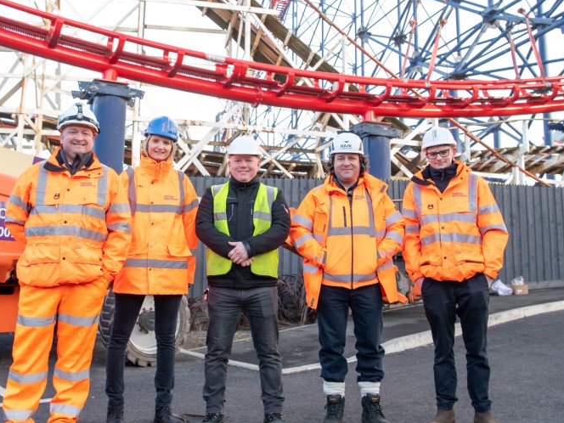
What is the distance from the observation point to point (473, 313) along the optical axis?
13.0 ft

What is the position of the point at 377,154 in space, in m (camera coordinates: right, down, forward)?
(1.95, -1.18, 12.36)

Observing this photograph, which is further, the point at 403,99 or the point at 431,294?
the point at 403,99

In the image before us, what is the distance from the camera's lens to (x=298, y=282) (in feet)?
31.1

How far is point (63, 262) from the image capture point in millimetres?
3422

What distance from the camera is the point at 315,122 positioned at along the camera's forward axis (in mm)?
15413

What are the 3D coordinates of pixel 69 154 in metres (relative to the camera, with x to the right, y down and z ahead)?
(-1.34, -0.36, 3.67)

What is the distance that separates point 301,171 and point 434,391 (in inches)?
542

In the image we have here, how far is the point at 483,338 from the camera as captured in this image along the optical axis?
3.97 metres

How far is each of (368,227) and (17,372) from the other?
2.42m

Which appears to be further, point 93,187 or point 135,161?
point 135,161

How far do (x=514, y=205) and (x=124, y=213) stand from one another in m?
11.2

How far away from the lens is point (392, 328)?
7748 mm

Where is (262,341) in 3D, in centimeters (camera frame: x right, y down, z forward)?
(-14, 86, 400)

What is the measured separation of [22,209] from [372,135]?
31.3 feet

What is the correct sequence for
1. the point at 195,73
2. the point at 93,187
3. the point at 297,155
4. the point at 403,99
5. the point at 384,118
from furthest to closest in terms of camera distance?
the point at 297,155
the point at 384,118
the point at 403,99
the point at 195,73
the point at 93,187

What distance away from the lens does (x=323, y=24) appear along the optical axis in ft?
113

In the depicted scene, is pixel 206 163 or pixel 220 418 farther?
pixel 206 163

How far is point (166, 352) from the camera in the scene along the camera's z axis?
3989 millimetres

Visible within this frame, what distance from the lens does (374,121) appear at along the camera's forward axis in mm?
12666

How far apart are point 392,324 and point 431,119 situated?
29.6 ft

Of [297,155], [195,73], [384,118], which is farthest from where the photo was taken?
[297,155]

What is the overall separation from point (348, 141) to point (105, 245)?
184 centimetres
